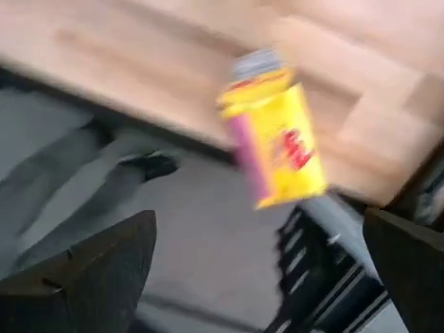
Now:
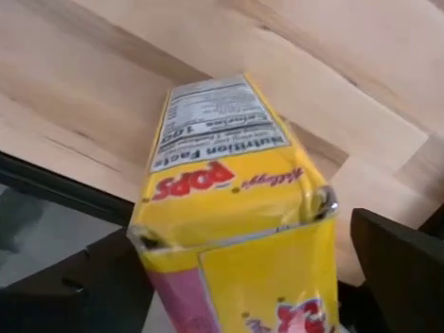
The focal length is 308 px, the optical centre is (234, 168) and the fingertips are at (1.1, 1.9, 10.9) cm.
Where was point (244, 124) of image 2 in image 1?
[267, 65]
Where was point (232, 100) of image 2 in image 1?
[263, 58]
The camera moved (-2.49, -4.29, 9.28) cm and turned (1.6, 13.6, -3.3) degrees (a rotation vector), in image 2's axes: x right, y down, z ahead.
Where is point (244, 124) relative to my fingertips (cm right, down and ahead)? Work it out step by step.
Same point in image 1: (267, 65)
Lens distortion: small
With the camera's turn undone = (267, 65) rotated by (-1.6, -13.6, 3.3) degrees = (199, 74)
Shift in y = 74 - 124 = -50 px
Pixels from centre = 74 - 168 = -94 px
Depth = (focal length * move down - pixels from centre * move ahead) / shift = (308 * (-4.29) - (-94) * 9.28) / (-50) = (-1321.32 - (-872.32)) / (-50) = -449 / (-50) = 9.0 cm
Right of the camera = (x - centre x) * depth / focal length = (244 - 234) * 9.0 / 308 = 0.3 cm
Down from the camera = (y - centre y) * depth / focal length = (124 - 168) * 9.0 / 308 = -1.3 cm
Offset = (right, down, depth) - fingertips = (0.3, -1.3, 9.0) - (1.1, 1.9, 10.9) = (-0.8, -3.2, -1.9) cm
If I closed now, would that point be between the fingertips? no
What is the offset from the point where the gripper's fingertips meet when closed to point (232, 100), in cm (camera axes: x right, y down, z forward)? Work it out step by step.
Same point in image 1: (263, 58)
Lens distortion: small
With the camera's turn undone = (263, 58) rotated by (-1.6, -13.6, 3.3) degrees = (196, 67)
Shift in x = 196 - 232 = -36 px
Pixels from centre = 196 - 234 = -38 px
Depth = (focal length * move right - pixels from centre * move ahead) / shift = (308 * (-2.49) - (-38) * 9.28) / (-36) = (-766.92 - (-352.64)) / (-36) = -414.28 / (-36) = 11.5 cm
Right of the camera = (x - centre x) * depth / focal length = (232 - 234) * 11.5 / 308 = -0.1 cm
Down from the camera = (y - centre y) * depth / focal length = (100 - 168) * 11.5 / 308 = -2.5 cm
Offset = (right, down, depth) - fingertips = (-0.1, -2.5, 11.5) - (1.1, 1.9, 10.9) = (-1.2, -4.4, 0.6) cm
If I closed now, would that point be between the fingertips? no
